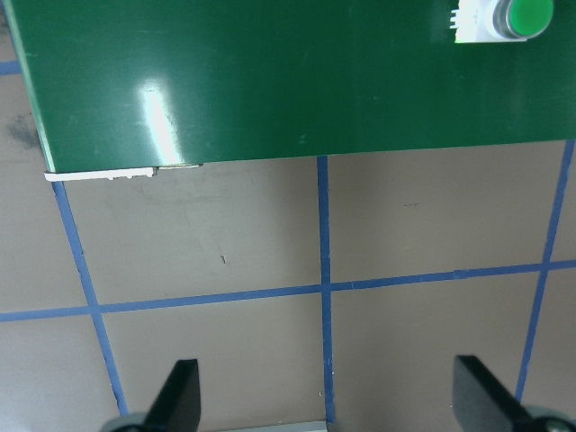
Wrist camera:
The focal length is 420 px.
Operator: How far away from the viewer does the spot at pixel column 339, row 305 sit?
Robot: about 45.1 centimeters
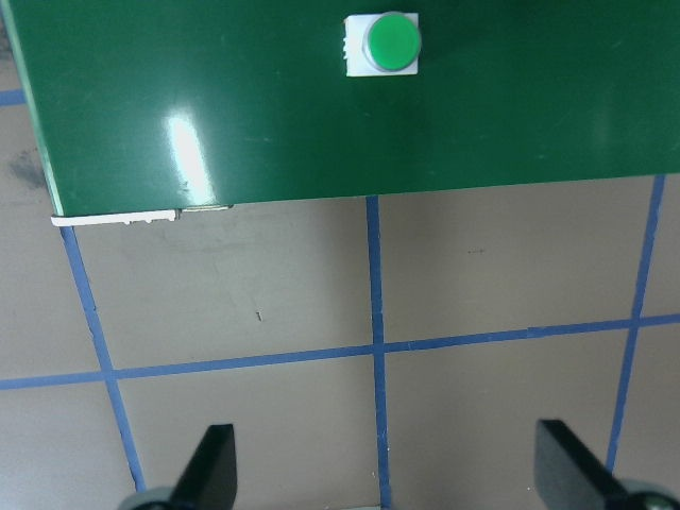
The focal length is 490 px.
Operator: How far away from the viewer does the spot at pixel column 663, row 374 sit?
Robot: about 48.3 centimeters
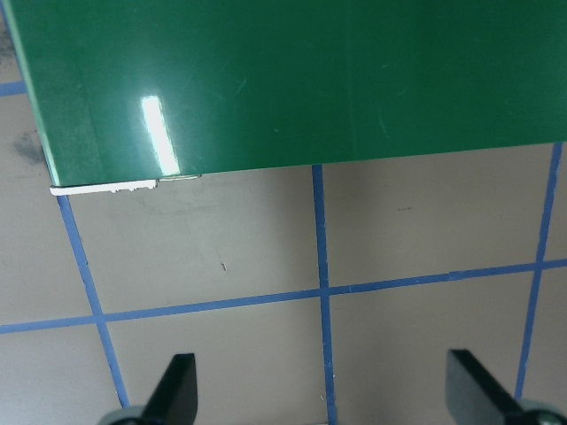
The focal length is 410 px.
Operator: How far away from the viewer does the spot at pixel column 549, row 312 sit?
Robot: about 47.9 centimeters
